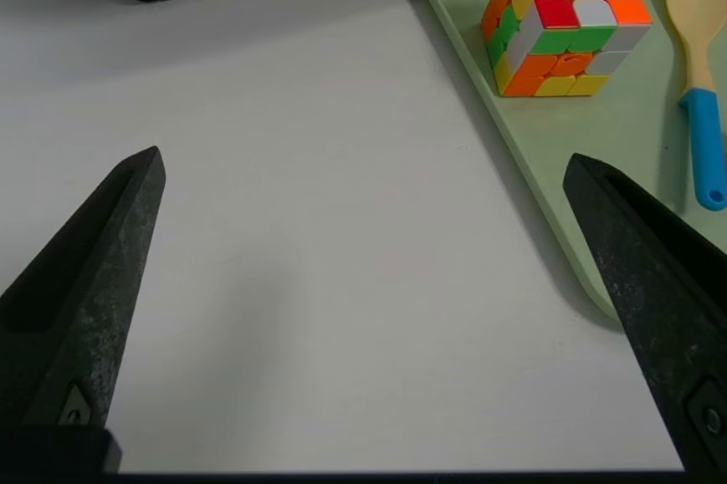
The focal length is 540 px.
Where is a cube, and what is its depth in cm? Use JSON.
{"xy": [565, 14], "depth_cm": 25.0}
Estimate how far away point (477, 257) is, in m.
0.256
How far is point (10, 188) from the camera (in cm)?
26.0
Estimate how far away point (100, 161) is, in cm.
26.9
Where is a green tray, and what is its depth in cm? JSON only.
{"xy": [621, 125], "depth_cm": 29.2}
